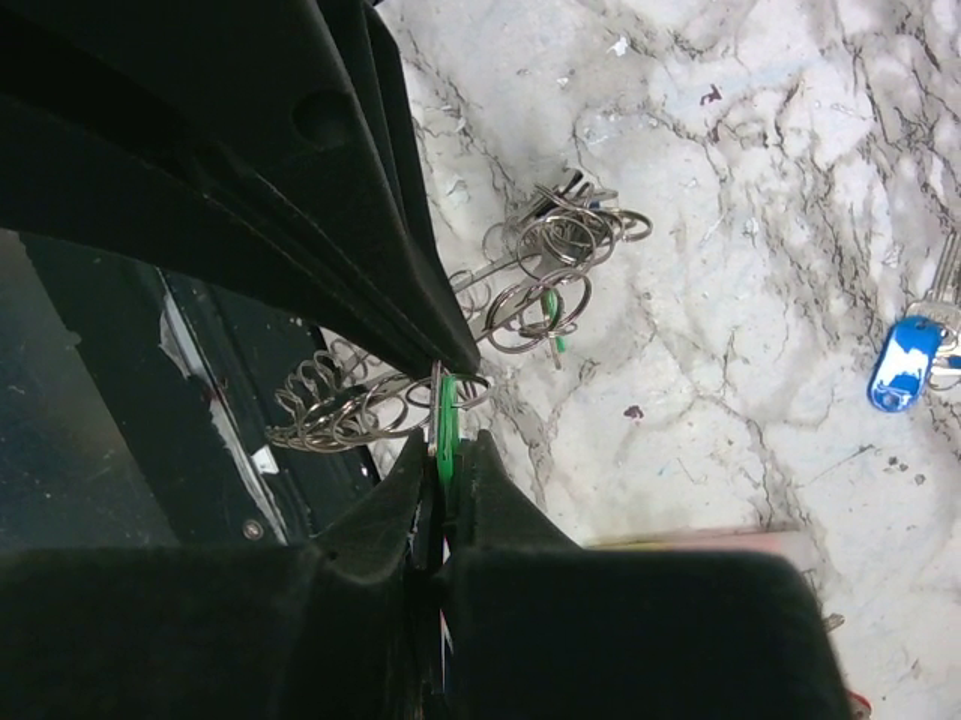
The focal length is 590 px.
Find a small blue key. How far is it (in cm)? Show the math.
Position in the image: (903, 371)
Edge pixels: (887, 411), (923, 317)
Size in pixels = sqrt((923 - 887)^2 + (411 - 317)^2) = 101 px
Physical size: about 4.8 cm
Distance from the camera = focal length * physical size / size in pixels = 590 * 4.8 / 101 = 28.0 cm
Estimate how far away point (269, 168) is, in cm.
7.8
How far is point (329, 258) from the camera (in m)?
0.097
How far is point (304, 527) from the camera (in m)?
0.333
